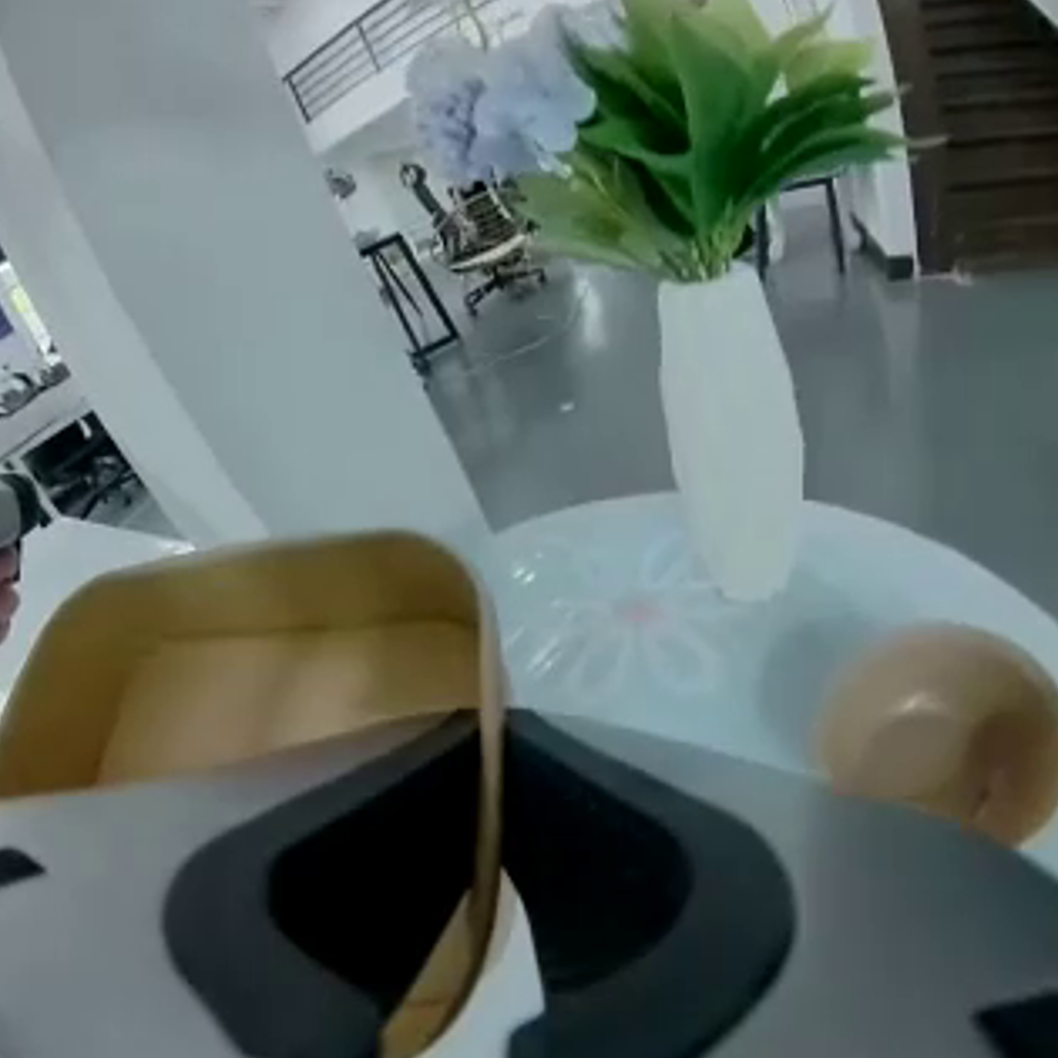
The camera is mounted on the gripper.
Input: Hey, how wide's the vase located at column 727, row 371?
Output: 7.0 centimeters
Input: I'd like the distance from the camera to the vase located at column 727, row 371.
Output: 23.2 centimeters
